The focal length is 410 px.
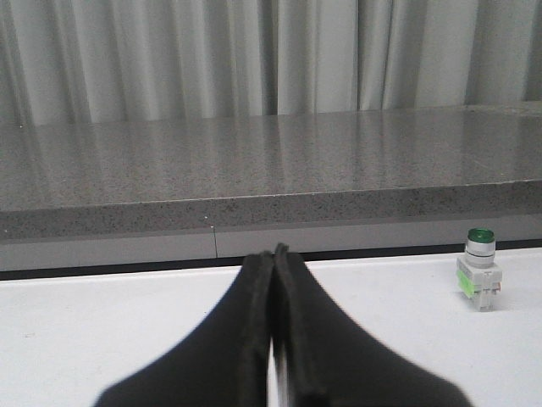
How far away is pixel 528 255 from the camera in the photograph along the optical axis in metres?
0.53

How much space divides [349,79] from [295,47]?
162mm

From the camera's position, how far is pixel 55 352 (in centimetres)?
40.7

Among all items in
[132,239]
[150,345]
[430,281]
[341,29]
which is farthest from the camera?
[341,29]

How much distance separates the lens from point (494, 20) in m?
1.12

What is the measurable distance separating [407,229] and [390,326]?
16.0cm

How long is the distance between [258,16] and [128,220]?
71.4cm

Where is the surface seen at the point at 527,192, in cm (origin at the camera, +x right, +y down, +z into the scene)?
(31.5, 1.0, 51.6)

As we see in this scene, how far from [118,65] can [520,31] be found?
3.473 ft

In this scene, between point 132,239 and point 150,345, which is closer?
point 150,345

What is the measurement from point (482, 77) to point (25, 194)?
45.31 inches

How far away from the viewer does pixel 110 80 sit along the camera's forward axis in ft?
3.60

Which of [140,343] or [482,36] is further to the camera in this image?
[482,36]

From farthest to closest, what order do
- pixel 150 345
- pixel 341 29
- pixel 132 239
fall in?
pixel 341 29, pixel 132 239, pixel 150 345

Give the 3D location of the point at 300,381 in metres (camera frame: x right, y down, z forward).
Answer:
(0.004, 0.030, 0.064)

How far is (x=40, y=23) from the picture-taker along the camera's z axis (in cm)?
103.7

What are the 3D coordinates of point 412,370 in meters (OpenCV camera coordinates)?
(0.022, 0.029, 0.065)

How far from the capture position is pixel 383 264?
1.742ft

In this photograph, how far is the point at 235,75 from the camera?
3.662 ft

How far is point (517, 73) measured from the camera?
1.14 meters

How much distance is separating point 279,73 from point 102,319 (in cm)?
80.1

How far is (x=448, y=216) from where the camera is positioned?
0.53 meters

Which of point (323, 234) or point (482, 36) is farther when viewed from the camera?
point (482, 36)
